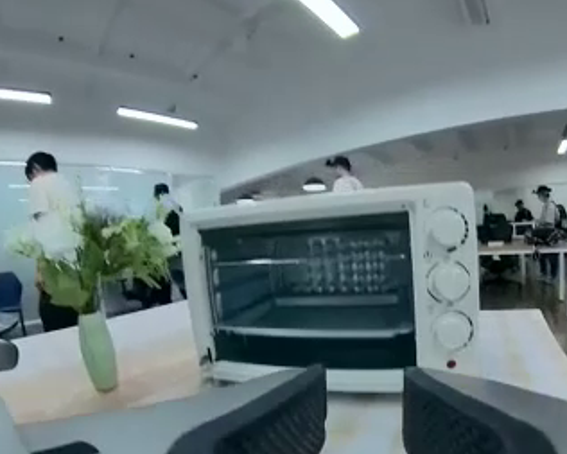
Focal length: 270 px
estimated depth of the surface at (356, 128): 3800 millimeters.
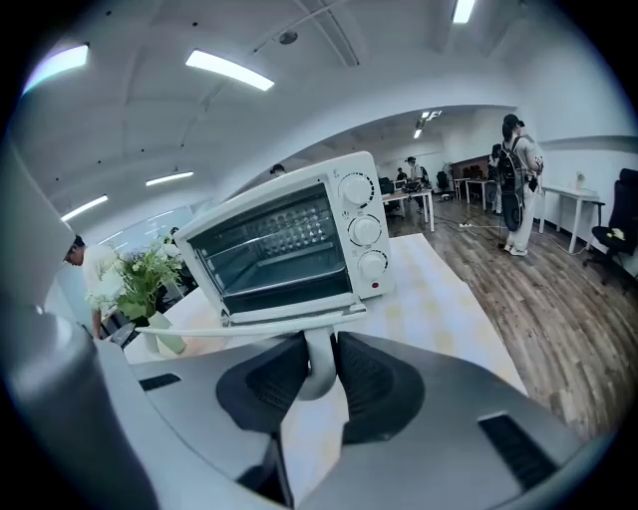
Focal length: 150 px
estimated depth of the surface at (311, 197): 251 millimeters.
